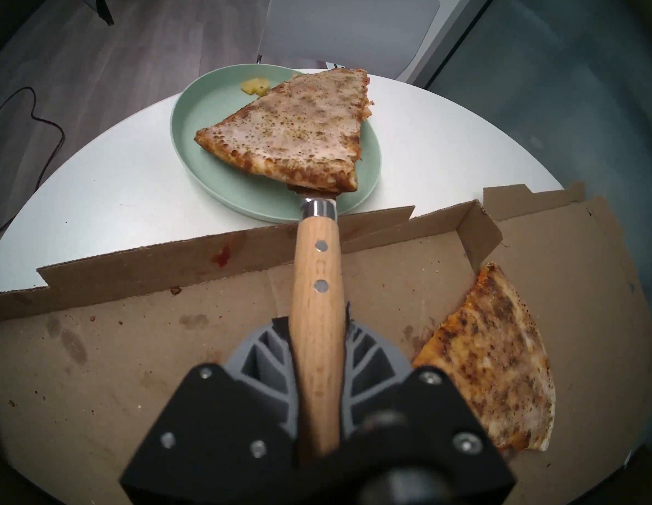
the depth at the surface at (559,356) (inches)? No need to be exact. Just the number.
10
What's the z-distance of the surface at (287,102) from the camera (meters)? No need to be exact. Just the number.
0.20
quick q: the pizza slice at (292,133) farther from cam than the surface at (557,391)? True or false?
false
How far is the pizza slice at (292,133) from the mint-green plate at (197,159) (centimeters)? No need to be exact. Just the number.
8
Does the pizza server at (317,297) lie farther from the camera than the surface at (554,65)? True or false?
false
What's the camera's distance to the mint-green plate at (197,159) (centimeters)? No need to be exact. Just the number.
20
